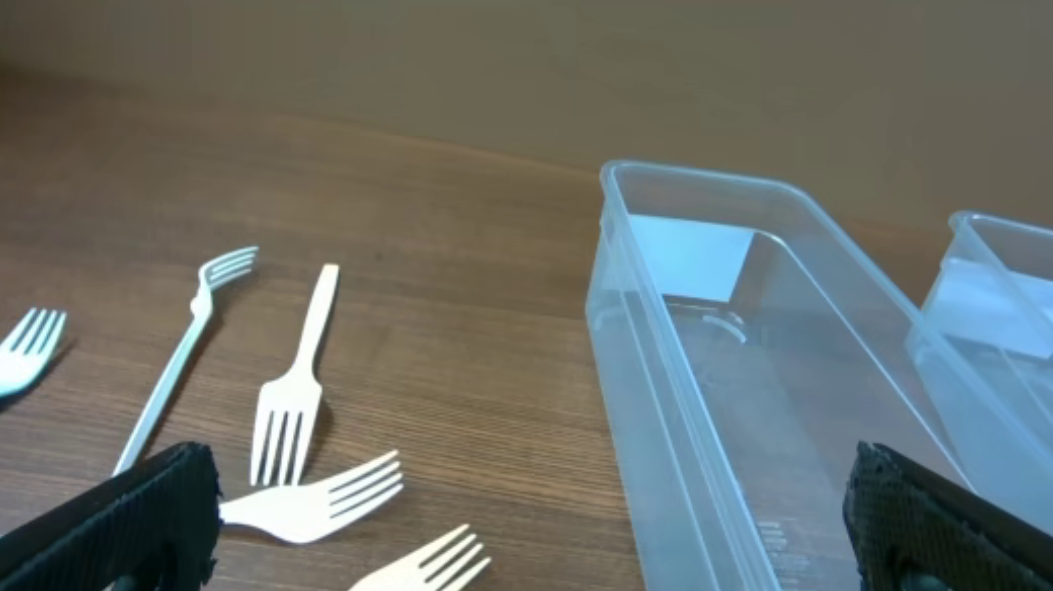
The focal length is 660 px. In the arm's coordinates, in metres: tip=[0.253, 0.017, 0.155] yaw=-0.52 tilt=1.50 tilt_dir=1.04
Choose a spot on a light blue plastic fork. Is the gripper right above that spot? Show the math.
Light blue plastic fork: at (19, 359)
Going straight down, the gripper lands: below the picture
Gap right in the picture ≈ -0.219 m
Gap up in the picture ≈ 0.174 m
Picture right, in the arm's axes = (cos(yaw), sin(yaw)) = (cos(-0.52), sin(-0.52)) = (0.868, -0.497)
Picture up, in the arm's axes = (-sin(yaw), cos(yaw)) = (0.497, 0.868)
Move = gap right × picture right + gap up × picture up = -0.219 × (0.868, -0.497) + 0.174 × (0.497, 0.868) = (-0.104, 0.260) m
Goal = tip + move = (0.253, 0.017) + (-0.104, 0.260) = (0.149, 0.277) m
Distance to move = √((-0.104)² + 0.260²) = 0.280 m
Lined up (within 0.02 m)? 0.280 ≥ 0.02, so no
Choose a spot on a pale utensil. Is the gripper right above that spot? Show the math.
Pale utensil: at (288, 395)
Going straight down, the gripper lands: below the picture
Gap right in the picture ≈ -0.090 m
Gap up in the picture ≈ 0.171 m
Picture right, in the arm's axes = (cos(yaw), sin(yaw)) = (cos(-0.52), sin(-0.52)) = (0.868, -0.497)
Picture up, in the arm's axes = (-sin(yaw), cos(yaw)) = (0.497, 0.868)
Move = gap right × picture right + gap up × picture up = -0.090 × (0.868, -0.497) + 0.171 × (0.497, 0.868) = (0.007, 0.193) m
Goal = tip + move = (0.253, 0.017) + (0.007, 0.193) = (0.260, 0.210) m
Distance to move = √(0.007² + 0.193²) = 0.193 m
Lined up (within 0.02 m)? 0.193 ≥ 0.02, so no
